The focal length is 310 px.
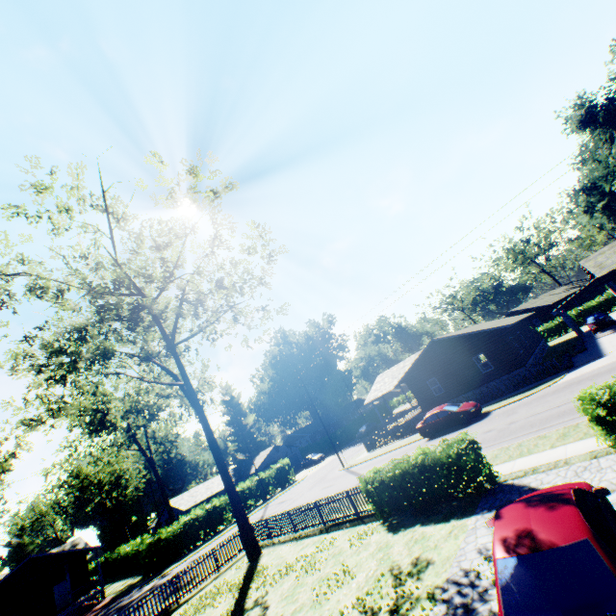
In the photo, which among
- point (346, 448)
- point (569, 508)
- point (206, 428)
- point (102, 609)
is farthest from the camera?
point (346, 448)

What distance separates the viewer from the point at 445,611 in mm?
6441

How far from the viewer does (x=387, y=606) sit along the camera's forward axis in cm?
754

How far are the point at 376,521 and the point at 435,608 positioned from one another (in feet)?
23.1

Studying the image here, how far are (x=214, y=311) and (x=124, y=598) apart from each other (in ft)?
84.8

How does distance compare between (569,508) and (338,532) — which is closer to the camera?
(569,508)

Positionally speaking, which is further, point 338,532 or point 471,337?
point 471,337

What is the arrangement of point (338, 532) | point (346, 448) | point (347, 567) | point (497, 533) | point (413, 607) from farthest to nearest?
point (346, 448) → point (338, 532) → point (347, 567) → point (413, 607) → point (497, 533)

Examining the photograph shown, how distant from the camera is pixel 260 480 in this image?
37188 mm

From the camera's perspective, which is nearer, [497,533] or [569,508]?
[569,508]

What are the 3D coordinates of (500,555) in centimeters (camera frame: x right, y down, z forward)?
(288, 372, 462)

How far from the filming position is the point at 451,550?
8.41m

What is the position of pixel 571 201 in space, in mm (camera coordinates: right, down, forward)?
(40437, -16338, 47312)

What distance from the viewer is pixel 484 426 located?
18.7 m

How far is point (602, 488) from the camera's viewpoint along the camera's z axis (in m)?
5.49

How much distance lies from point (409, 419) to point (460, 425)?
9993 millimetres

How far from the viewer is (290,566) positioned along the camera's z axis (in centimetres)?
1320

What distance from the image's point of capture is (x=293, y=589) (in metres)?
11.1

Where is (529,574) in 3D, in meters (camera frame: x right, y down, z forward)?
(2.99, 3.58, 4.15)

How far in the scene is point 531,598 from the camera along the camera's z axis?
13.0ft

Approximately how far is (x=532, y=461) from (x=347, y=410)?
65.6 m

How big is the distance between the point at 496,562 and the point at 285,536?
16958 mm

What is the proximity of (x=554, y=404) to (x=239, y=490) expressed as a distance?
113ft
